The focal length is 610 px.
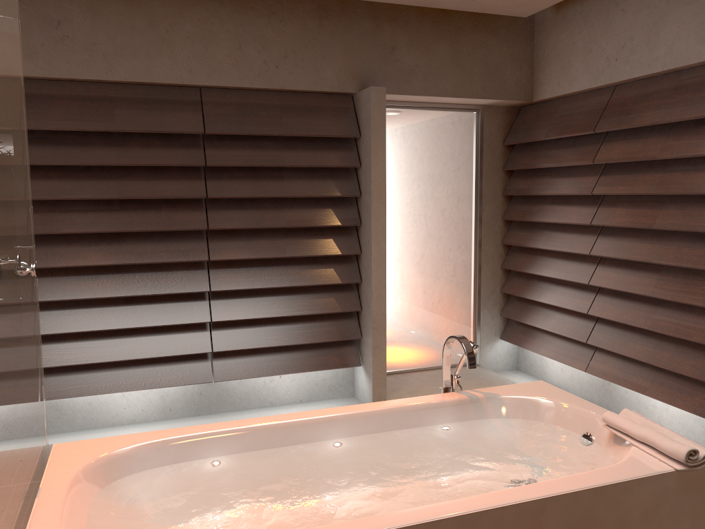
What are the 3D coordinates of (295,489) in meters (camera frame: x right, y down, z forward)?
(-0.18, 0.71, 1.93)

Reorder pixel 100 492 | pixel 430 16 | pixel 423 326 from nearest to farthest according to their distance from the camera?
1. pixel 100 492
2. pixel 430 16
3. pixel 423 326

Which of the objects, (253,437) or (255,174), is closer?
(253,437)

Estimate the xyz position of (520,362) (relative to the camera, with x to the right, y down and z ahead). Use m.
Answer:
(1.34, 0.79, 4.90)

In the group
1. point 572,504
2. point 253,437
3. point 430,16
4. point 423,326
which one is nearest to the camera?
point 572,504

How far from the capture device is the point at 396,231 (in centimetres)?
448

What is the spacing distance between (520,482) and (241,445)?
0.97m

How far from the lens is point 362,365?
4116 millimetres

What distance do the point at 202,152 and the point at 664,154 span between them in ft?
8.53

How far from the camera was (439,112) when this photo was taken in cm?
450

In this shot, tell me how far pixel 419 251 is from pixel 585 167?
1289mm

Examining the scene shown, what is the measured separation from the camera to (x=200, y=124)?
11.9 ft

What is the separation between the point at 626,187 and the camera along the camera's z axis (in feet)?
11.6

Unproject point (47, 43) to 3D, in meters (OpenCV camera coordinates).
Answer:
(-1.67, -1.22, 3.35)

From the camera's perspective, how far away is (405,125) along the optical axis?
4418mm

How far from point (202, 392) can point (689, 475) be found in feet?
9.46

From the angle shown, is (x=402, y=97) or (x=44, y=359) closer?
(x=44, y=359)

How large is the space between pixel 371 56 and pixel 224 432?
271cm

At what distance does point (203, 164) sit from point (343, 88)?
3.41 ft

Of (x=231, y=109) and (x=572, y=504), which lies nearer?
(x=572, y=504)

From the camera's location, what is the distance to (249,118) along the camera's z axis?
3735 mm

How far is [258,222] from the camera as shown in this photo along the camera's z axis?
378 cm

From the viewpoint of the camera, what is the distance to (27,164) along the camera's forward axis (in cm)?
194
